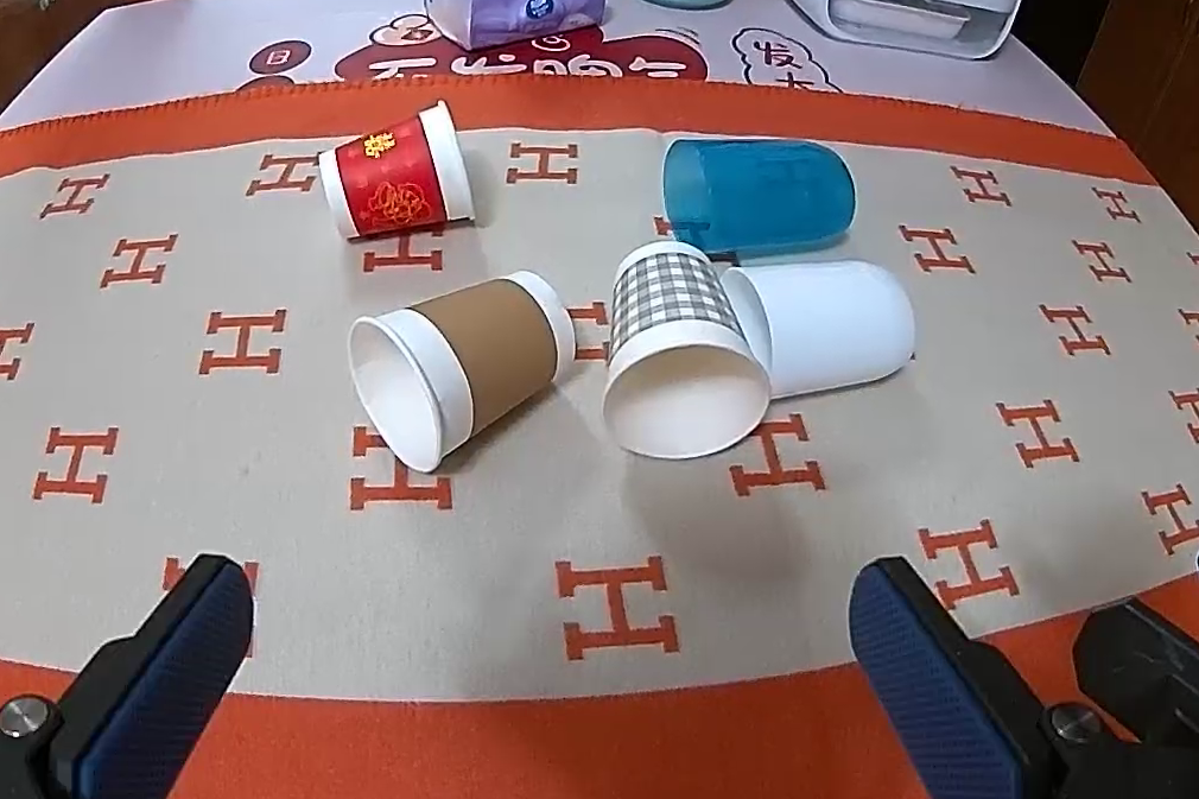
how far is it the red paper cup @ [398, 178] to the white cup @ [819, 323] approx. 0.230 metres
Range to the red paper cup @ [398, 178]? approx. 0.383 metres
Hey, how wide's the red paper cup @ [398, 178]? approx. 0.077 metres
